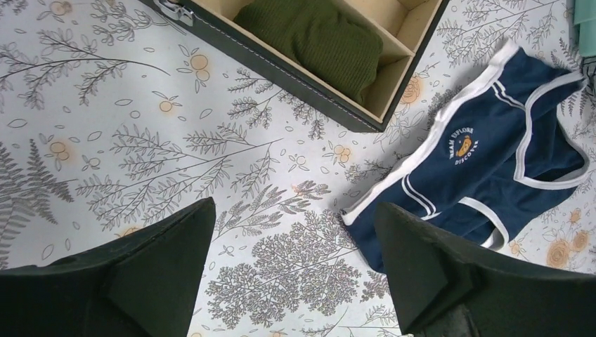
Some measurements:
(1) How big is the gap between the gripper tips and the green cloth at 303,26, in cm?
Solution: 12.3 cm
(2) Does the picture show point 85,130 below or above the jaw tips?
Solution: above
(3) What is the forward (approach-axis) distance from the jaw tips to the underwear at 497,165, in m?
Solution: 0.122 m
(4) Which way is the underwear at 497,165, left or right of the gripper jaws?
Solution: right
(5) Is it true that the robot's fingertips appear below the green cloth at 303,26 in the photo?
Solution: yes
